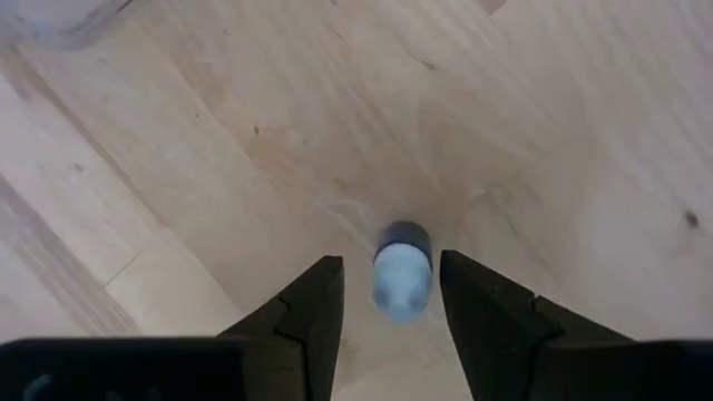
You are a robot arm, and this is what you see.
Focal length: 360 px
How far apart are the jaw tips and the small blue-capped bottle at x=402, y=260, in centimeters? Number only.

0.7

